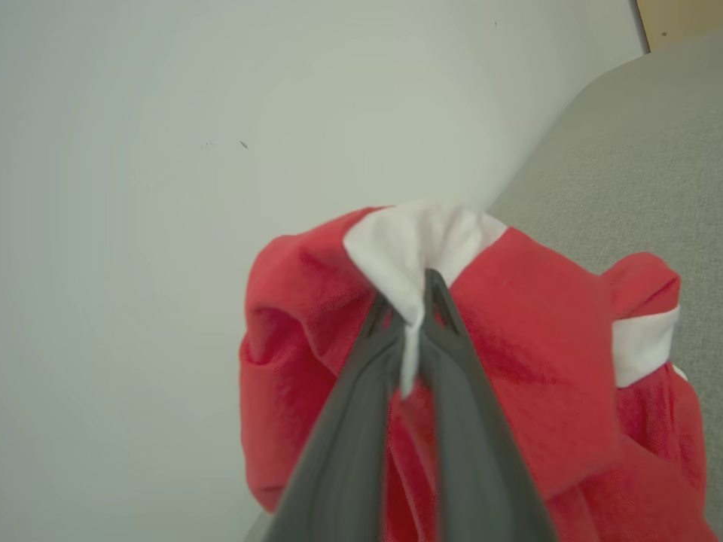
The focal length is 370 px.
Give me the range from the camera to the surface at (209, 168). Answer in centimeters.
32.9
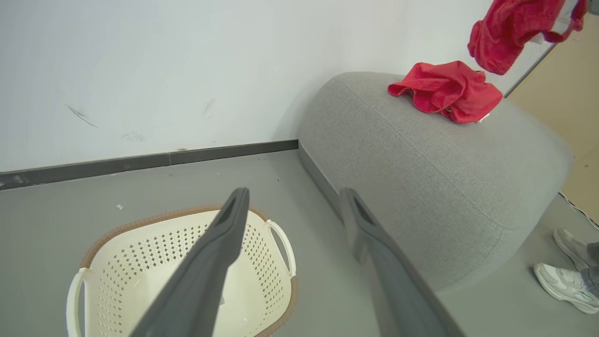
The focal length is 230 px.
Give me the range from the camera to the grey seat at pixel (421, 163). Answer in centimeters.
42.8
